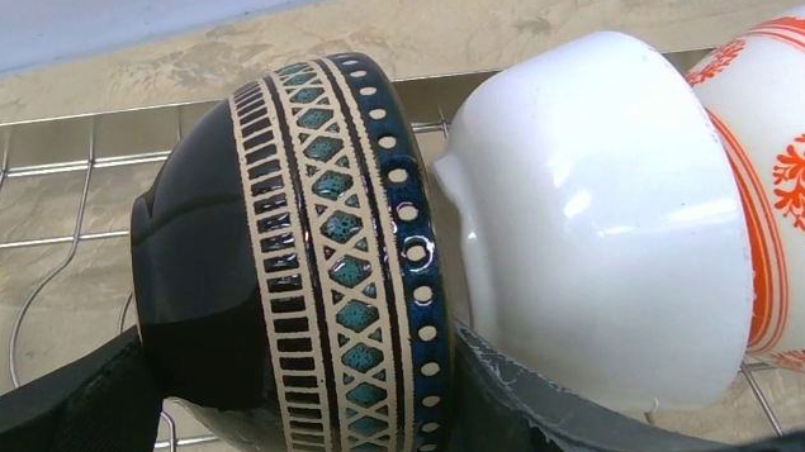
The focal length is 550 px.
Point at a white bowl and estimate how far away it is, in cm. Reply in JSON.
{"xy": [585, 171], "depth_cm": 12.0}
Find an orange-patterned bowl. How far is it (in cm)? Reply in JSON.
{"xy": [779, 82], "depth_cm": 13.5}
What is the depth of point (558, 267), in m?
0.122
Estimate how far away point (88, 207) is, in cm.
28.3
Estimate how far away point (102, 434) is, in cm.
9.2
